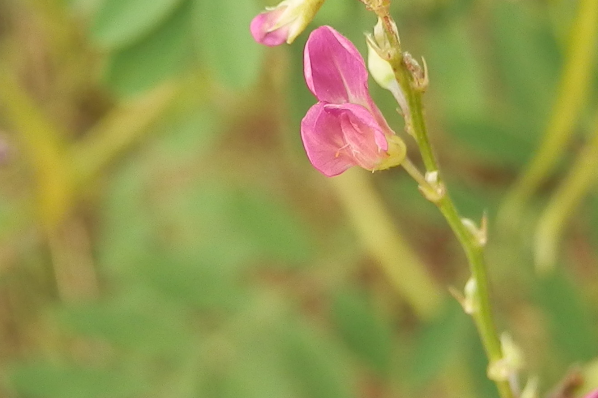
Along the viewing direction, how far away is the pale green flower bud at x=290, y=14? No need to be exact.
0.09 m.

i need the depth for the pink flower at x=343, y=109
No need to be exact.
0.09 m.

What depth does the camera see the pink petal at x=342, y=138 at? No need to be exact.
0.09 m.

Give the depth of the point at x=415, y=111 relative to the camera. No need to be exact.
0.09 m.

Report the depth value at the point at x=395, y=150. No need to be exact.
0.09 m.

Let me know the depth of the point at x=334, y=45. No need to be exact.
0.09 m.

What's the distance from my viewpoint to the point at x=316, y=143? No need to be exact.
0.09 m.

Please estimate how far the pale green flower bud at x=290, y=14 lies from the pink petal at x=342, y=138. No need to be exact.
0.01 m.

